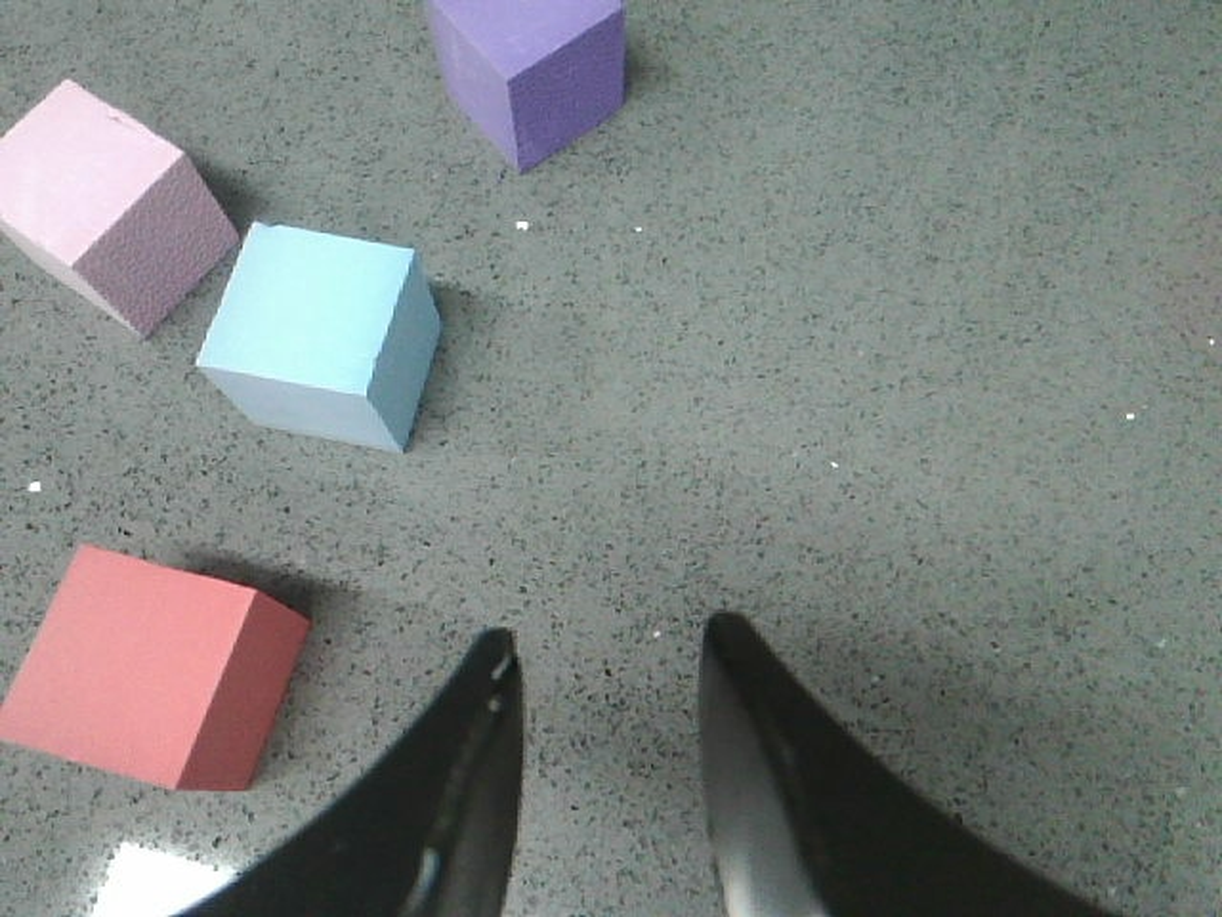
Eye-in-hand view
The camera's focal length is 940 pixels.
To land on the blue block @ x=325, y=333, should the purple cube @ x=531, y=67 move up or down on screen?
down
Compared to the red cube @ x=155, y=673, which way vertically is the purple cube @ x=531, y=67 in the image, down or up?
up
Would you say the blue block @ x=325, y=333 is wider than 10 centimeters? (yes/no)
no
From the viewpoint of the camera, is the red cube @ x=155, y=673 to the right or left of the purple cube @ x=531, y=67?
left
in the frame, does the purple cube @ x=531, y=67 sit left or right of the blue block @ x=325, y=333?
right
